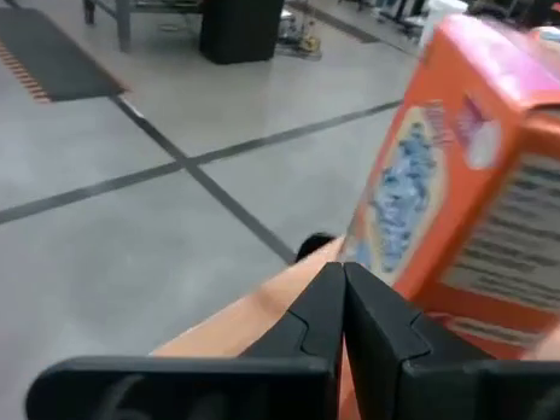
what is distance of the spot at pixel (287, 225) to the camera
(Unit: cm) Around 172 cm.
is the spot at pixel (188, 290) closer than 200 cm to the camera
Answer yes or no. yes
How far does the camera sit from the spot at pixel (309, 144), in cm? The depth is 230 cm.
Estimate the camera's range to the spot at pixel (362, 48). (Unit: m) Depth: 4.05 m.
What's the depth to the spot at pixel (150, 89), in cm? It's about 242 cm away.
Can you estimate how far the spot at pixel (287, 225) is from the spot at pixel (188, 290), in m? approx 0.54 m
